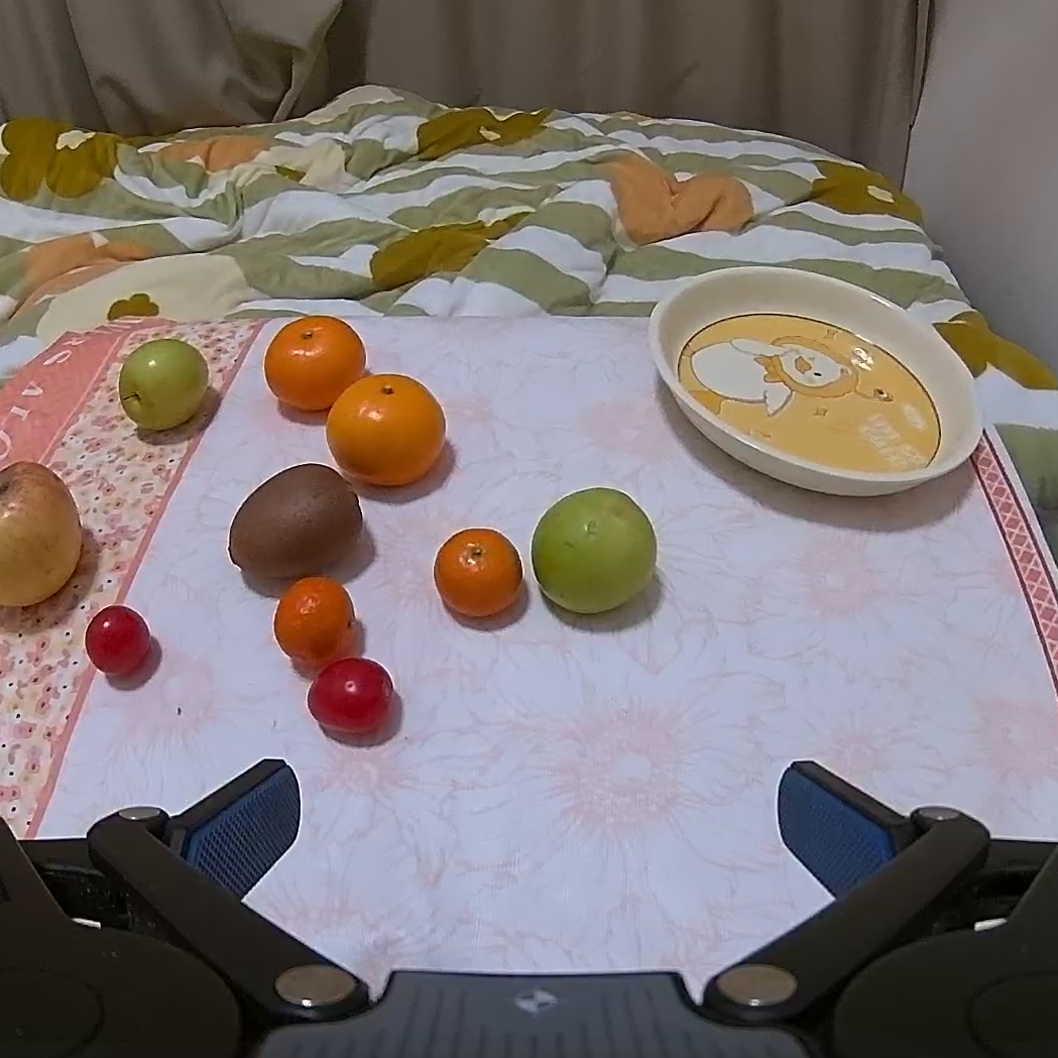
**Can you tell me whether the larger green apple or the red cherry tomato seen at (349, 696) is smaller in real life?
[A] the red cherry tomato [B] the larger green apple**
[A] the red cherry tomato

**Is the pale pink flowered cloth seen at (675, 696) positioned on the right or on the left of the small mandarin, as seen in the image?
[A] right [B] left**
[A] right

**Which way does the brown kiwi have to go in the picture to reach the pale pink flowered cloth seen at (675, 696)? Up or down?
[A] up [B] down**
[B] down

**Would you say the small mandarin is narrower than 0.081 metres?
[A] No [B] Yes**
[B] Yes

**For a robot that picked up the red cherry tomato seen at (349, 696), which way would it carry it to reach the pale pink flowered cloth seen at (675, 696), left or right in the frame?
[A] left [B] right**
[B] right

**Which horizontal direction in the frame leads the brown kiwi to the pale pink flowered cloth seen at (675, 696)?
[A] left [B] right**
[B] right

